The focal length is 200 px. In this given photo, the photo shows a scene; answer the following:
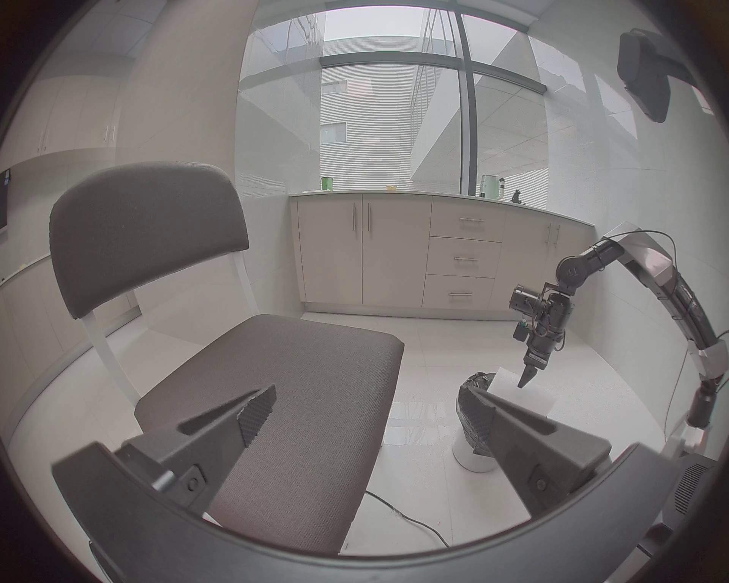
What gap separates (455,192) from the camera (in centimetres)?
137.5

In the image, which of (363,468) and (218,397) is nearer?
(363,468)

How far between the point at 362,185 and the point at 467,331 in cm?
133.0

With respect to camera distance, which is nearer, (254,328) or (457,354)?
(254,328)

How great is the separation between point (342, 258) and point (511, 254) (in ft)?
3.325

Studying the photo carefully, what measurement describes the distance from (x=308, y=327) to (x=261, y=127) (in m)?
0.872

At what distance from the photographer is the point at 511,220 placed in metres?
0.916

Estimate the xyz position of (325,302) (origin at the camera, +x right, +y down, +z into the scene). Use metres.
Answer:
(-0.247, 0.075, 1.260)

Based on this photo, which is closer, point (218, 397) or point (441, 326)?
point (218, 397)

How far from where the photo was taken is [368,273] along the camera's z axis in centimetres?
115.1

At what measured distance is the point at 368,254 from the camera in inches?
43.55

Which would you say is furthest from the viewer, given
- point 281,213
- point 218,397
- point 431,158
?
point 431,158

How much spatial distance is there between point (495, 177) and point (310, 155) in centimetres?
130.0

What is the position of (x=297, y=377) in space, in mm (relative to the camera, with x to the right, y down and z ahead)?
(-99, 130, 271)

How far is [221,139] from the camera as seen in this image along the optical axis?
0.481 m

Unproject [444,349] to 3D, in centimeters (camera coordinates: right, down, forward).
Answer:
(43.6, 31.8, 99.2)

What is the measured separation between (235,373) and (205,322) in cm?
82.1

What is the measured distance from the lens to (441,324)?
1.220 m

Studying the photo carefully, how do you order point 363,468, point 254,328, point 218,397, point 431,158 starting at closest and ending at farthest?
point 363,468 < point 218,397 < point 254,328 < point 431,158

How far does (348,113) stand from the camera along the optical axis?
1251 mm

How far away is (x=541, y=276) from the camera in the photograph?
1.007m

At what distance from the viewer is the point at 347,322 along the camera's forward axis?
1.263m

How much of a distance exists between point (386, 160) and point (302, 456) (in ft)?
5.678
